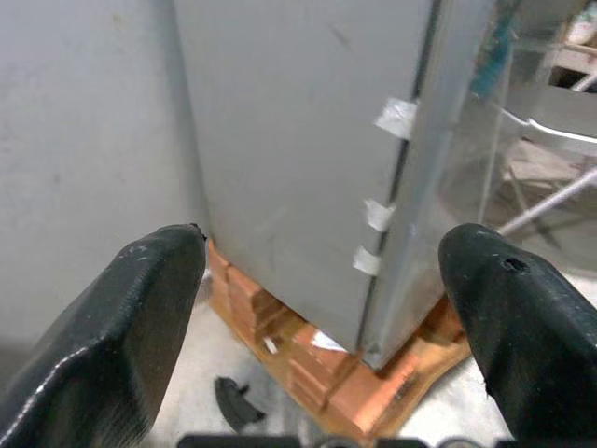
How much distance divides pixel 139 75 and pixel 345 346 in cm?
57.1

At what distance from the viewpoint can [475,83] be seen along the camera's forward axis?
0.34 m

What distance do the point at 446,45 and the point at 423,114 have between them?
2.42 inches

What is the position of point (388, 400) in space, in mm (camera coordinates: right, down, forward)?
(169, 343, 734)

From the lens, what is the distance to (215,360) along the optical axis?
0.86 meters

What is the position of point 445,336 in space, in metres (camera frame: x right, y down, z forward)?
(0.343, 0.268, 0.902)

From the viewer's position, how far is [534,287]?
68 millimetres

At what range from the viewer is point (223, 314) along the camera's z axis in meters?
0.94

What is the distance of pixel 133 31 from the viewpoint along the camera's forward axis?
0.58 m

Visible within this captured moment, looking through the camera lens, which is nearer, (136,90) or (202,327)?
(136,90)

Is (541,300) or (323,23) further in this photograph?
(323,23)

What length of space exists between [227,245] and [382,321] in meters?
0.38

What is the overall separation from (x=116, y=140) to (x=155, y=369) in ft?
2.20

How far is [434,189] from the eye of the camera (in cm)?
40.3

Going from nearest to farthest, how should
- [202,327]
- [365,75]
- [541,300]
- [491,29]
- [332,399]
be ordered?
[541,300], [491,29], [365,75], [332,399], [202,327]

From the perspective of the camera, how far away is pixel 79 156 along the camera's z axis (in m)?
0.62

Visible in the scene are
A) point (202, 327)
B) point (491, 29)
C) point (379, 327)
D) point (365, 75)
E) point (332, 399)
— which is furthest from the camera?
point (202, 327)

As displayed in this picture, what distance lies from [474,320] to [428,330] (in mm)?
907

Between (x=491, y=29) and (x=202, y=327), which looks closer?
(x=491, y=29)

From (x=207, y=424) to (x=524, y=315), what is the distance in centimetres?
82.3

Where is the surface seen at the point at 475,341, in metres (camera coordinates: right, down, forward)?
(0.041, 0.028, 0.090)

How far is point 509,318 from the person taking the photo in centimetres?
7.1

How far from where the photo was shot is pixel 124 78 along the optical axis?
0.61 metres
